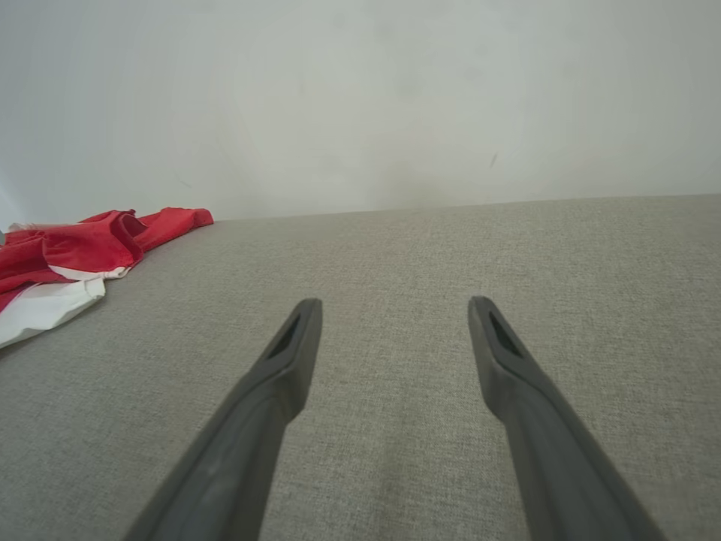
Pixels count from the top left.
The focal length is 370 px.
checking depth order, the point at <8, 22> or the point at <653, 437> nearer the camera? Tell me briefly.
That would be the point at <653, 437>.
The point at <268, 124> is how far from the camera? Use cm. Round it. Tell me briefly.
The depth is 60 cm.
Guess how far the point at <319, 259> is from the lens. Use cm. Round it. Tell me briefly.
34 cm or so.
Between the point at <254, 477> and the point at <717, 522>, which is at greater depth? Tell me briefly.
The point at <717, 522> is further.
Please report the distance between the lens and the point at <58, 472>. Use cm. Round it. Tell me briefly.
Roughly 22 cm.
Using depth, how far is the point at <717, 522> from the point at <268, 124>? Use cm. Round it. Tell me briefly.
roughly 64 cm
